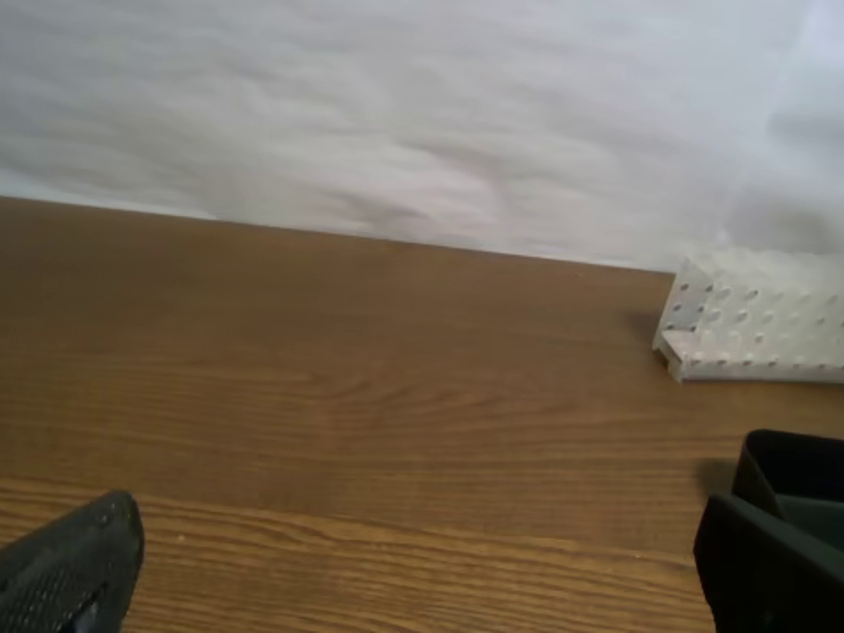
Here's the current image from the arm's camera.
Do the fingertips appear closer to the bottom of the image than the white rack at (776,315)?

yes

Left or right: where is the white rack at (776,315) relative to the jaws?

right

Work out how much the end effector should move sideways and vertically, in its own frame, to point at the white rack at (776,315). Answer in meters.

0.258 meters right; 0.120 meters down

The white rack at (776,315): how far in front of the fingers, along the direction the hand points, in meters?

0.340 meters

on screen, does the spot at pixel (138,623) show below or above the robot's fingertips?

below

